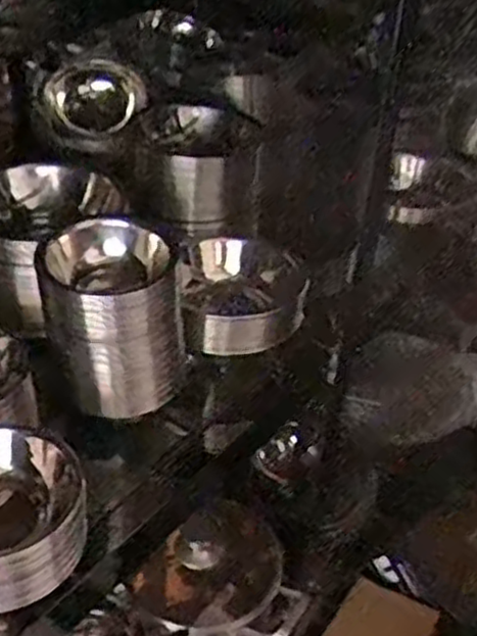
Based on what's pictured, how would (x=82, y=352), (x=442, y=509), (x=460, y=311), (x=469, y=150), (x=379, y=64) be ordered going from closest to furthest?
(x=82, y=352)
(x=379, y=64)
(x=469, y=150)
(x=442, y=509)
(x=460, y=311)

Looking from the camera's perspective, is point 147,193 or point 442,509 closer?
point 147,193

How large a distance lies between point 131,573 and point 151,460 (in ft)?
0.493

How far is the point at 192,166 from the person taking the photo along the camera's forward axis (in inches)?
34.57

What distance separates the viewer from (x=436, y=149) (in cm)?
105.3

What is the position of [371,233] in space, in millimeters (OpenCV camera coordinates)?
(188, -119, 1131)

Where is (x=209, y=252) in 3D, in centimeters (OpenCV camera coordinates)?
(-3.1, -7.0, 84.7)

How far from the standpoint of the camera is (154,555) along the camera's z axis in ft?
3.280

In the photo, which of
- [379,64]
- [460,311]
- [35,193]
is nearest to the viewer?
[35,193]

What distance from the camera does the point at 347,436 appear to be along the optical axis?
1.398m

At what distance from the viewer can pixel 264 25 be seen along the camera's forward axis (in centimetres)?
110.3

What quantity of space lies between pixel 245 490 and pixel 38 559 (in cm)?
50.0

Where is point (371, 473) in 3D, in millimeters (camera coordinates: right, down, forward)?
(241, 283, 1415)

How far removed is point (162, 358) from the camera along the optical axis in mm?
726

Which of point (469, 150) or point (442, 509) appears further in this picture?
point (442, 509)

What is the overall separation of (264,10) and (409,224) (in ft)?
1.143

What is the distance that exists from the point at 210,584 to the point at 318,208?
1.936 feet

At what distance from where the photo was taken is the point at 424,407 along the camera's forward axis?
55.80 inches

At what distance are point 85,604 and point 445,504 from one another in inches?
28.28

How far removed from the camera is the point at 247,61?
117.1 cm

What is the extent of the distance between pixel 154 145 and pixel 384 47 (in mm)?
298

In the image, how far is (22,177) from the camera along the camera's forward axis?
2.761ft

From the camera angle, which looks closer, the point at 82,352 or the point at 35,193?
the point at 82,352
